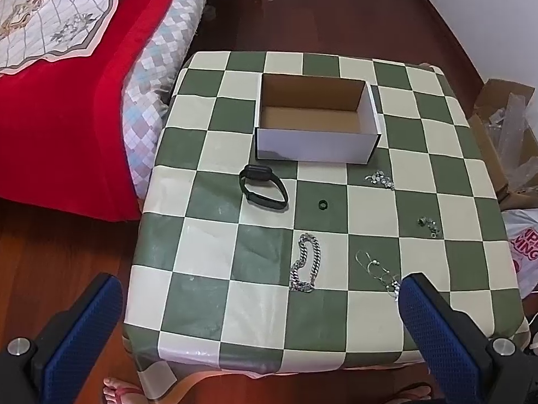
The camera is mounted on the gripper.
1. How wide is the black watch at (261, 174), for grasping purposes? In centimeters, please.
6.9 centimeters
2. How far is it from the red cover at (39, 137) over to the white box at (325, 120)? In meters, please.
0.551 meters
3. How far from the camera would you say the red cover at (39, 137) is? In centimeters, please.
56.3 centimeters
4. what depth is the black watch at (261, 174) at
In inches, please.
18.7 inches
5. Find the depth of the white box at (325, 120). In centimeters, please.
56.0 centimeters
